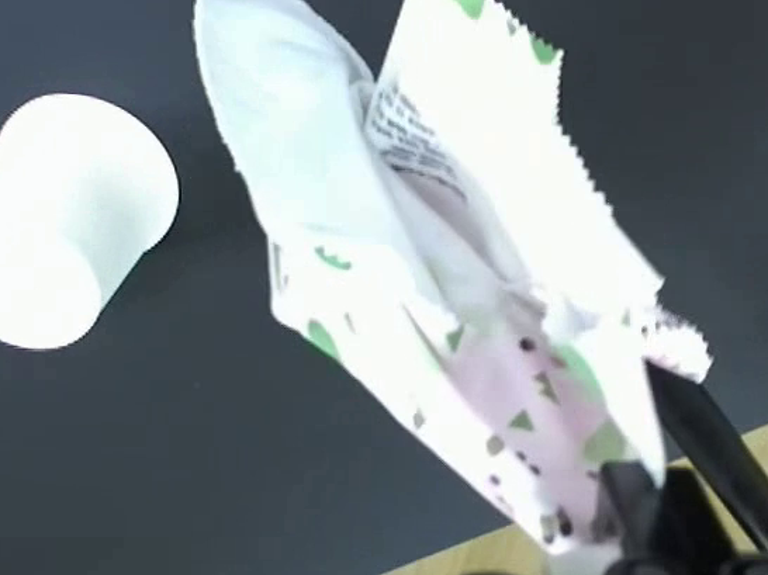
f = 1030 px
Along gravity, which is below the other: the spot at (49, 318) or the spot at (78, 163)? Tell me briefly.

The one that's lower is the spot at (78, 163).

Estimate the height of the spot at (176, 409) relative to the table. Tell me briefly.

Measured up from the table, the spot at (176, 409) is at 0.0 cm.

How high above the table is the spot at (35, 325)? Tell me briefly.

The spot at (35, 325) is 11.5 cm above the table.

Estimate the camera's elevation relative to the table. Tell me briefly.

The camera is 50.3 cm above the table.

